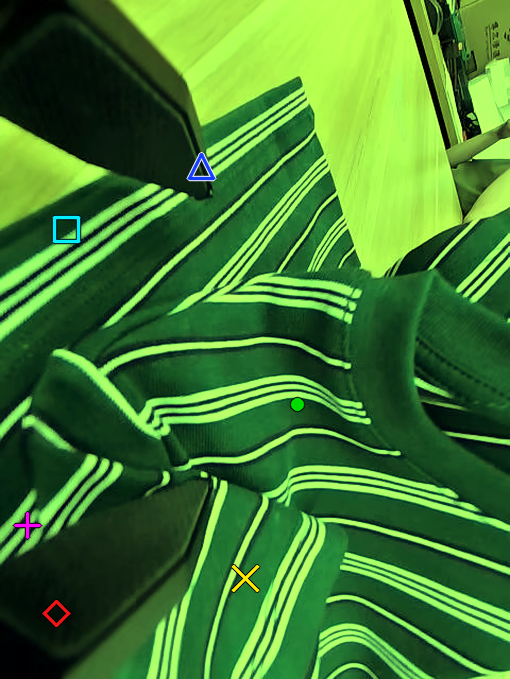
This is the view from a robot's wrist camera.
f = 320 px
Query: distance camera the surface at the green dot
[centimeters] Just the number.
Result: 13.3
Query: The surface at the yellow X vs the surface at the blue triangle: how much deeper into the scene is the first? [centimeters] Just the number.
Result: 3.2
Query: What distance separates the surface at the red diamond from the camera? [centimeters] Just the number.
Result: 5.2
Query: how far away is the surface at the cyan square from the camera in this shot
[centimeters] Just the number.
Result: 8.4
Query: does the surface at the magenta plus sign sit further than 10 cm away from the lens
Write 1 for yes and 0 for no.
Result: 0
